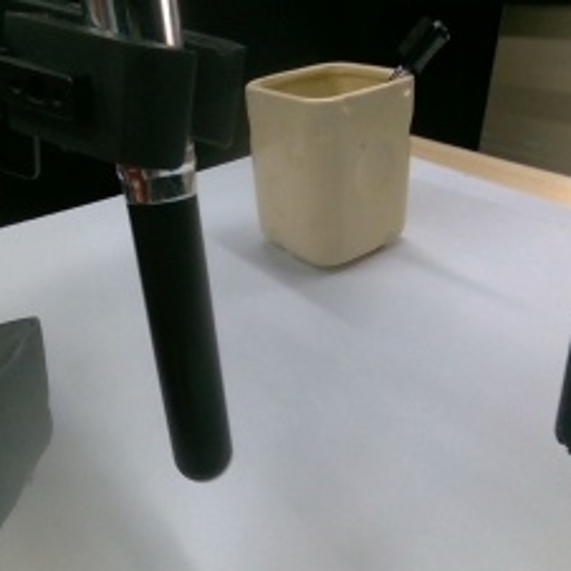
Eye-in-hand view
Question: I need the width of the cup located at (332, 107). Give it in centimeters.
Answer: 10 centimeters.

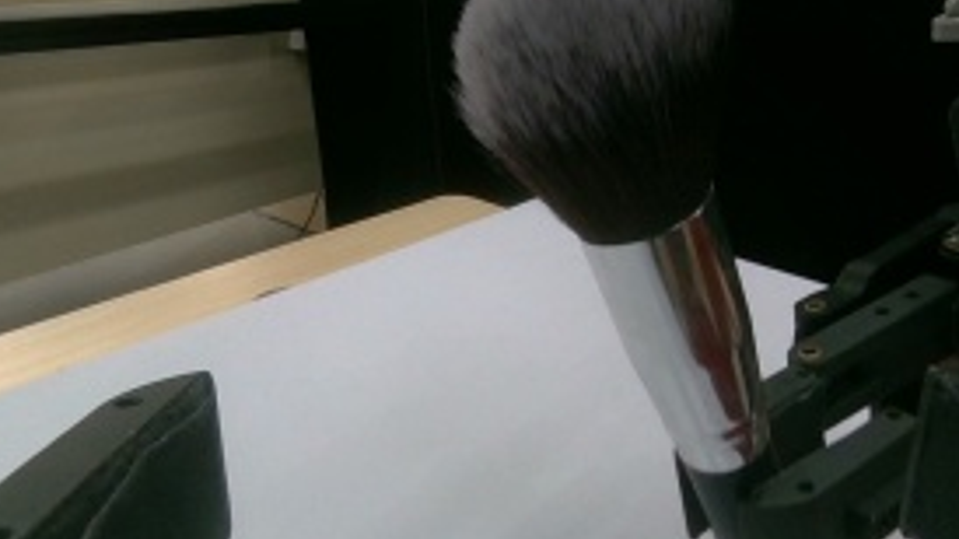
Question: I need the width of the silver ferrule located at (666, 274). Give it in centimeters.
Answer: 2 centimeters.

